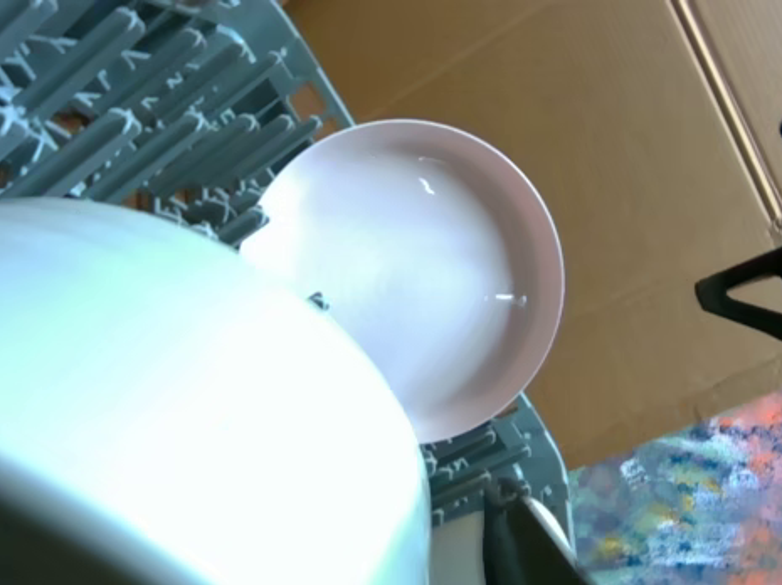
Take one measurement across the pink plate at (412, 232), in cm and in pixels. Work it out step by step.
Physical size ~ 18.1 cm
Edges: (317, 144), (533, 373)
Apparent size = sqrt((533 - 317)**2 + (373 - 144)**2) = 315 px
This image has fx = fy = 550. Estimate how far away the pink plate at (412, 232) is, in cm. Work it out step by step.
Distance = focal length * physical size / apparent size = 550 * 18.1 / 315 = 31.6 cm
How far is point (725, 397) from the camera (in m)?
0.779
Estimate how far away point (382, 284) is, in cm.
33.2
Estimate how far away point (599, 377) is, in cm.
80.0
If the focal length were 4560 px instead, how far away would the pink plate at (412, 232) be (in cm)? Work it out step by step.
Distance = focal length * physical size / apparent size = 4560 * 18.1 / 315 = 262.0 cm
